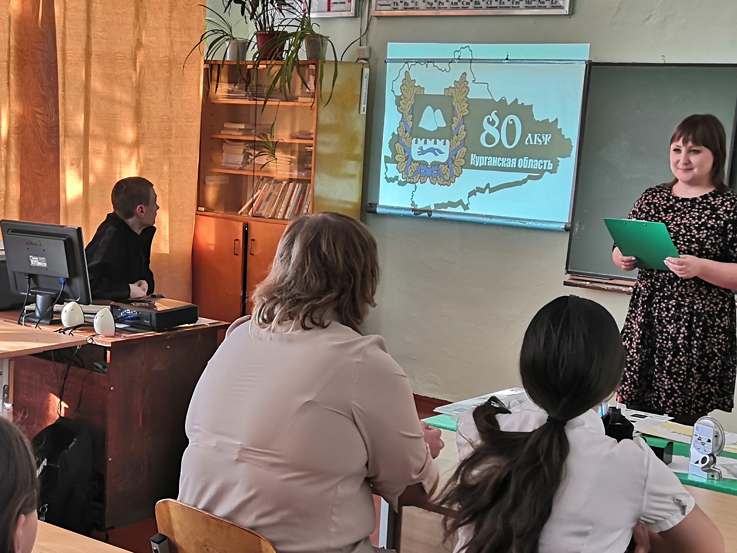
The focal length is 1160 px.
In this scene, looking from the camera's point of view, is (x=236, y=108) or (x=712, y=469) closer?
(x=712, y=469)

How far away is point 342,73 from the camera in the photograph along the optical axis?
249 inches

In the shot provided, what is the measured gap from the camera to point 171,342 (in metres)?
4.22

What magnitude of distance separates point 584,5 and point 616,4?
157 millimetres

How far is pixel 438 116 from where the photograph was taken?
611 cm

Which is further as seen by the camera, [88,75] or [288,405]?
[88,75]

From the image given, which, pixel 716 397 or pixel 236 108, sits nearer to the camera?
pixel 716 397

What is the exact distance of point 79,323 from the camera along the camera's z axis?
4080mm

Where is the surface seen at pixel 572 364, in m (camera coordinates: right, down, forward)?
(0.34, 0.15, 2.00)

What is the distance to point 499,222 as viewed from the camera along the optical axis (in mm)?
5940

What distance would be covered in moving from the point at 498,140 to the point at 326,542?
154 inches

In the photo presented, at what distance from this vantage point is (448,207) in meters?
6.11

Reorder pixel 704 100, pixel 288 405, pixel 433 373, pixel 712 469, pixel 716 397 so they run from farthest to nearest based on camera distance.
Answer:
pixel 433 373 → pixel 704 100 → pixel 716 397 → pixel 712 469 → pixel 288 405

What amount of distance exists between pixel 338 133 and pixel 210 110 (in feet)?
2.91

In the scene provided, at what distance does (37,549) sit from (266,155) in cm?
478

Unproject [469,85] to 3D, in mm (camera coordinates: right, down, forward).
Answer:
(501, -964, 5992)

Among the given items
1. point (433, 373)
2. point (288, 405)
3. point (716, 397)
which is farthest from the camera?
point (433, 373)

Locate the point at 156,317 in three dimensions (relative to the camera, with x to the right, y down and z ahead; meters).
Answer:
(-0.77, 0.15, 4.16)

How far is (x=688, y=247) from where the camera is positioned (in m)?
3.89

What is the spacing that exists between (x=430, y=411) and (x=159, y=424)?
2280 millimetres

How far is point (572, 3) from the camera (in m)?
5.67

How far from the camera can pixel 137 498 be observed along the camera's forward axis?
414 cm

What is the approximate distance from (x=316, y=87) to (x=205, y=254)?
121 centimetres
